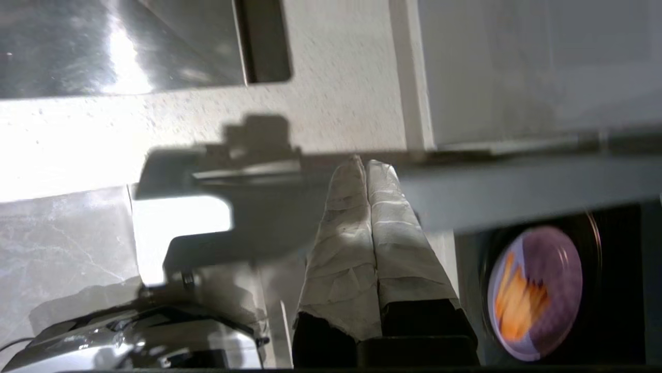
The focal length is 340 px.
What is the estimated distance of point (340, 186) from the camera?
0.374ft

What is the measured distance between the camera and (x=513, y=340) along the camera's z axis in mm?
505

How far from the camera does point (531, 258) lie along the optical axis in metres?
0.51
